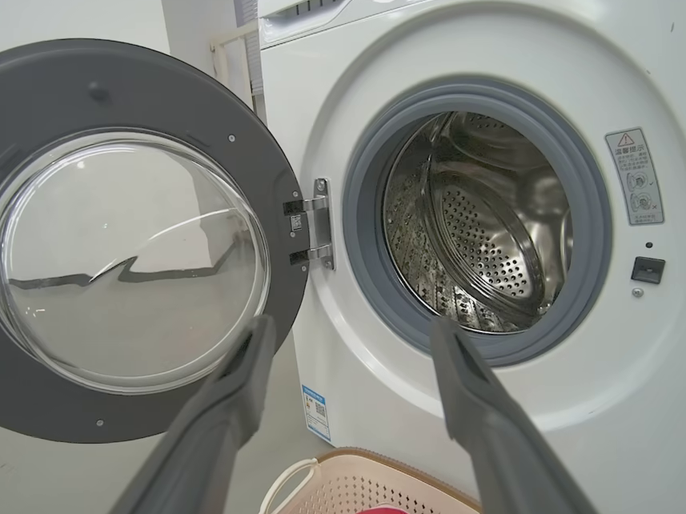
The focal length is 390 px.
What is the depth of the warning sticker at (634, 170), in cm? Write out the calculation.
True size ~ 8.0 cm
Edges: (623, 131), (650, 223)
Size in pixels = sqrt((650 - 623)**2 + (223 - 131)**2) = 96 px
Distance = focal length * true size / size in pixels = 390 * 8.0 / 96 = 32.5 cm
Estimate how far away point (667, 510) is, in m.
0.350
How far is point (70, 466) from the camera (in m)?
0.736
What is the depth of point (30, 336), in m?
0.376
